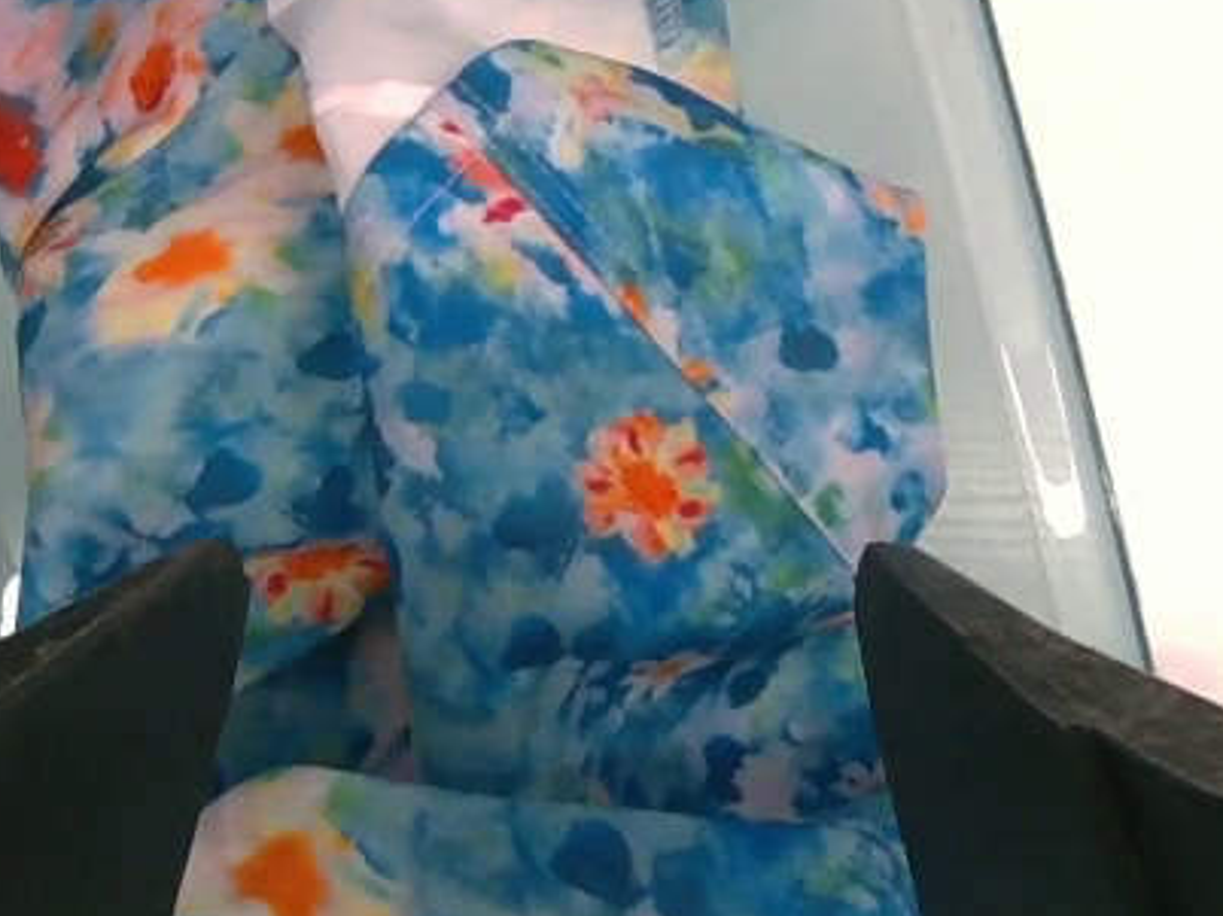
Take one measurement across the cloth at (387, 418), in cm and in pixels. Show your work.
Actual size ≈ 16.4 cm
Edge pixels: (30, 435), (933, 394)
Size in the image = √((933 - 30)² + (435 - 394)²) = 904 px
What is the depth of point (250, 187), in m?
0.230
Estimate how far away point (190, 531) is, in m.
0.212
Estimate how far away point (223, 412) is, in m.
0.218
